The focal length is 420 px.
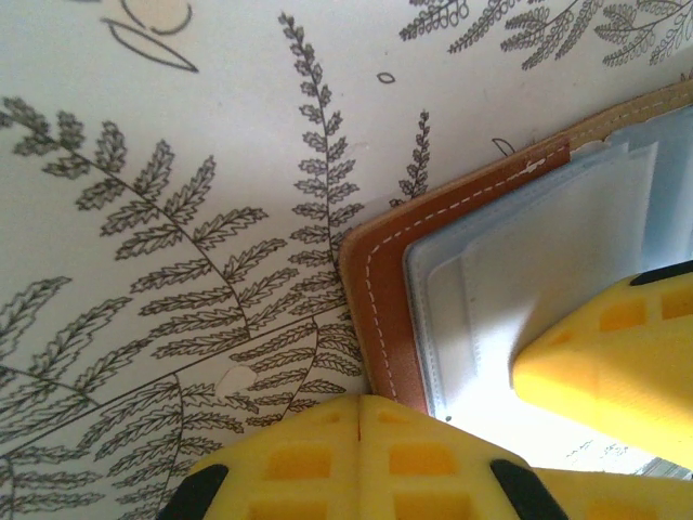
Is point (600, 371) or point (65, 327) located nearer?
point (65, 327)

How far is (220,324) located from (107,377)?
0.018 metres

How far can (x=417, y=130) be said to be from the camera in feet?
0.242

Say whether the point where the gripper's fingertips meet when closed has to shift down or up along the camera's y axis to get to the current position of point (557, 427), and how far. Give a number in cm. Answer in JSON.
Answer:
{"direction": "down", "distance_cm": 2.3}

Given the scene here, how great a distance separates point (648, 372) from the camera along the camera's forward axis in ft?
0.297

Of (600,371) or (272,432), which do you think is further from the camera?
(600,371)

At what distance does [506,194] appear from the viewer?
88mm

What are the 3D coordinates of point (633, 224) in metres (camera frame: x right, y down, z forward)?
(0.078, -0.010, 0.114)

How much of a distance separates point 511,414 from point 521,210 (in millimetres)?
64

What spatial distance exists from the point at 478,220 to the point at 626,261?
0.065 m

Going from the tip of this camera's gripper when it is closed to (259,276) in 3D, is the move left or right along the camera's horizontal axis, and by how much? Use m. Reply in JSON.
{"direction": "left", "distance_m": 0.017}

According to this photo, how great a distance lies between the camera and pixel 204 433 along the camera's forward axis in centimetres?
7.6

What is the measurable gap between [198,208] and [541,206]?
2.80 inches

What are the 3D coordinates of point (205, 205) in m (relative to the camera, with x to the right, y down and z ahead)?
(-0.021, -0.008, 0.060)

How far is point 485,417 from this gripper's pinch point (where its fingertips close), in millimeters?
41

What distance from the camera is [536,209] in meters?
0.091

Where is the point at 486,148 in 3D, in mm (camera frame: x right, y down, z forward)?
(27, -22, 84)

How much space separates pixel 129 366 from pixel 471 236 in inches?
2.57

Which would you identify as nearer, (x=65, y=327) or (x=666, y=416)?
(x=65, y=327)

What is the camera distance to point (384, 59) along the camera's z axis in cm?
6.5

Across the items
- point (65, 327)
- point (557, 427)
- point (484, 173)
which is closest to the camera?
point (65, 327)

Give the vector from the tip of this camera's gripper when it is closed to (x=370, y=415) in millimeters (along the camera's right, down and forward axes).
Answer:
(2, -5, -14)

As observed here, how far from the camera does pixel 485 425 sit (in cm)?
11.6

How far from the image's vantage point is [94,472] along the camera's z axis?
0.068m

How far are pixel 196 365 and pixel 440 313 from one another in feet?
0.159

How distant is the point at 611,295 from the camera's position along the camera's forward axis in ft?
0.358

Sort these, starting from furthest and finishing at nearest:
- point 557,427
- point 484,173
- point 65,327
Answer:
point 557,427, point 484,173, point 65,327
